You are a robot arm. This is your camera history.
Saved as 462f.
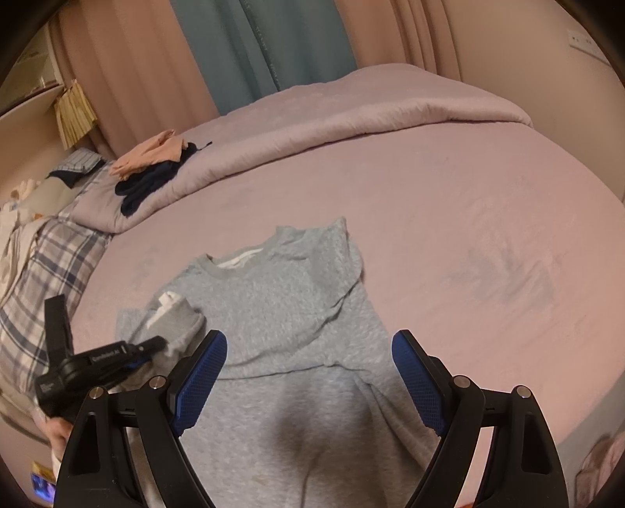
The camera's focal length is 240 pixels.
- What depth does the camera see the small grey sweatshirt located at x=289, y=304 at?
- about 11.1 inches
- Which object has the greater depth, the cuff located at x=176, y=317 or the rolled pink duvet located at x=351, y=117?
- the rolled pink duvet
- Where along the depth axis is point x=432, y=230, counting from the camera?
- about 12.0 inches
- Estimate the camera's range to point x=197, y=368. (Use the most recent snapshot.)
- about 3.1 inches
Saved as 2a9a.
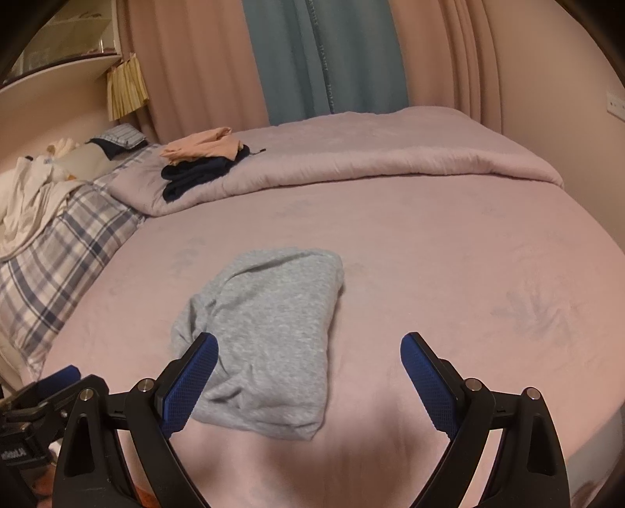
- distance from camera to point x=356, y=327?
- about 11.3 inches
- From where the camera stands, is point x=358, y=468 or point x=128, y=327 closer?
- point x=358, y=468
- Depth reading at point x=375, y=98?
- about 44.0 inches
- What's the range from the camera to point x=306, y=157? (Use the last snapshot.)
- about 26.3 inches
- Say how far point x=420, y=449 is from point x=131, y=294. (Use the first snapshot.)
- about 22.6 inches
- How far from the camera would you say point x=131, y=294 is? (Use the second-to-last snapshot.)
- about 16.6 inches
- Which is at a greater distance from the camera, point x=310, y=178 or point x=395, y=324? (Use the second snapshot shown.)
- point x=310, y=178
